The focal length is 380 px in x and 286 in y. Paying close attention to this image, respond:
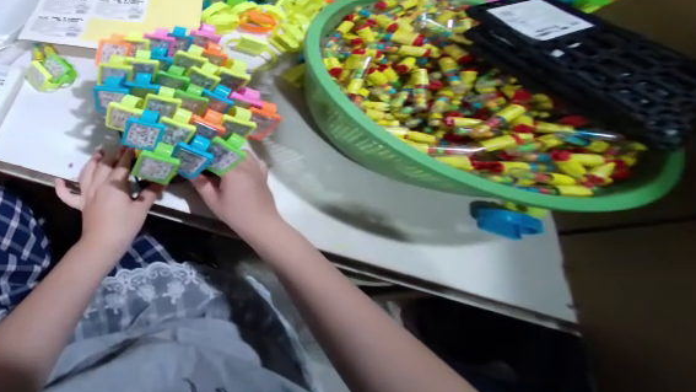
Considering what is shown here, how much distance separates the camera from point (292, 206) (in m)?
0.483

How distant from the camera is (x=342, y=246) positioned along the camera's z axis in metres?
0.502

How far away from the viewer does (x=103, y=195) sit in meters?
0.344

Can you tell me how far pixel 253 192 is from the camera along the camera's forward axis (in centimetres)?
39.6

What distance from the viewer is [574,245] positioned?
2.134 feet

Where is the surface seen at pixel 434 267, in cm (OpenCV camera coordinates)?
(7.7, 9.4, 55.5)

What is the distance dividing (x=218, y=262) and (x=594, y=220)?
0.423 meters

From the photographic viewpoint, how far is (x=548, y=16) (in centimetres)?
49.8

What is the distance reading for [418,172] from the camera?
43.9 cm

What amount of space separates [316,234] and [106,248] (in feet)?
0.764

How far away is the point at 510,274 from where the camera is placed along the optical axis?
60.3 cm

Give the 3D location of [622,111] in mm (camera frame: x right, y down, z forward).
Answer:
(211, -105, 473)

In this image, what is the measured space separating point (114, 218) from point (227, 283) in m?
0.190

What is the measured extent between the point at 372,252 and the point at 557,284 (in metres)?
0.208

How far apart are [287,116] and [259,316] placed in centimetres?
31.0

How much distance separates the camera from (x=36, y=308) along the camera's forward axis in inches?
11.26

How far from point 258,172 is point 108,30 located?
318mm

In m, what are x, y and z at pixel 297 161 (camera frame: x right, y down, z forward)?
(-0.049, -0.049, 0.511)
